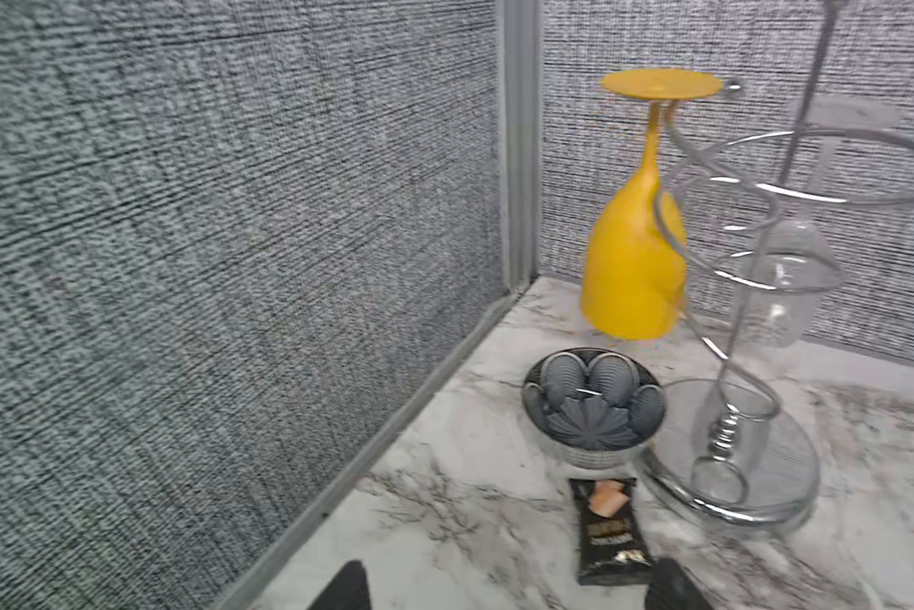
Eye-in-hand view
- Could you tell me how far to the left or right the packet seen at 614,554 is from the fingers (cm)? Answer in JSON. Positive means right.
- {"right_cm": 7.9}
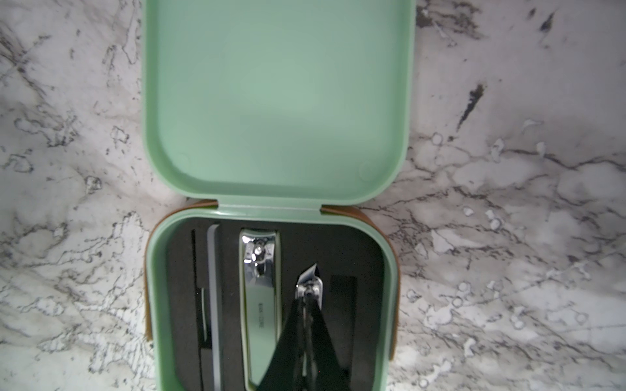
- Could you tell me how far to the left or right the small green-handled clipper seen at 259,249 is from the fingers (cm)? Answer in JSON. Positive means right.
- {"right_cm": -2.0}
